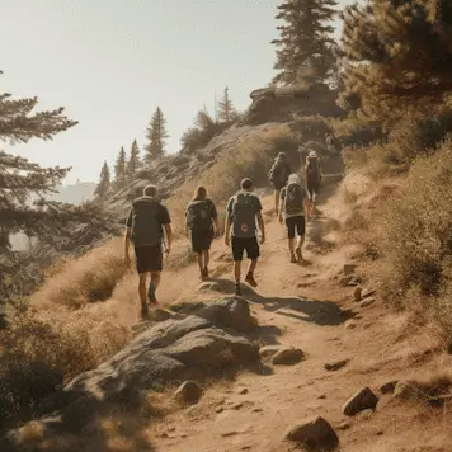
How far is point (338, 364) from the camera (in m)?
5.779
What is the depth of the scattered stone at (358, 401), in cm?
448.8
